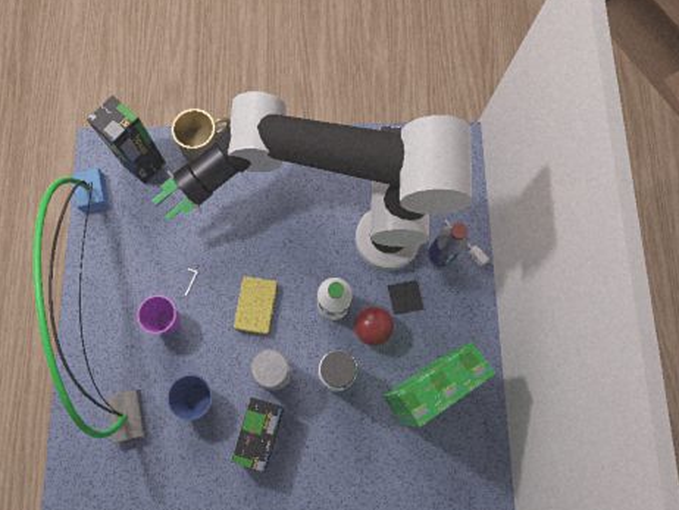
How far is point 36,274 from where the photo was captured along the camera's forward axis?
88.8 centimetres

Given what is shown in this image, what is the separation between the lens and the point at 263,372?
1044 mm

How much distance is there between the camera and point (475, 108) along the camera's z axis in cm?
204.5

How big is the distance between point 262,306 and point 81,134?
0.59m

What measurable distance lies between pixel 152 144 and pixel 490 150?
0.72m

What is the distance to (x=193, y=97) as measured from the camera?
2016 mm

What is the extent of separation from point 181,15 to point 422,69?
913 millimetres

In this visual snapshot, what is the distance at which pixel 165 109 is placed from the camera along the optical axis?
2.00 metres

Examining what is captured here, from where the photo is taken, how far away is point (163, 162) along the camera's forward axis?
1.25 m

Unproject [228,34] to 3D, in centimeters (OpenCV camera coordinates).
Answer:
(-40.9, -81.0, 209.0)

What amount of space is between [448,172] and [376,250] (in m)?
0.41

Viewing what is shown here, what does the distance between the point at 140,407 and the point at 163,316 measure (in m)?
0.19

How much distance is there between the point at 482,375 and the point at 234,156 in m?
0.59

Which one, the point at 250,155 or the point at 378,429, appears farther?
the point at 378,429

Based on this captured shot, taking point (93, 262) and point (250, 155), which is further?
point (93, 262)

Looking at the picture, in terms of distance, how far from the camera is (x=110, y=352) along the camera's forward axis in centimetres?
114.9

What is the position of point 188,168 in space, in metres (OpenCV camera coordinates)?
(-0.284, -0.164, 1.059)

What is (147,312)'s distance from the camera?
1123 mm

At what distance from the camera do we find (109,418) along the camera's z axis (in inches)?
42.73

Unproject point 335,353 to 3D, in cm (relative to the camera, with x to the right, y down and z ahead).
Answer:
(-0.7, 18.0, 103.2)
